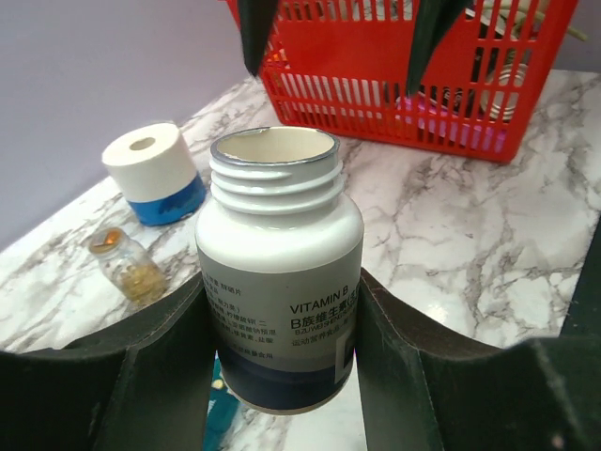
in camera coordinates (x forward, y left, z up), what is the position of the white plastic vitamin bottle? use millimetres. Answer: (92, 6, 0)
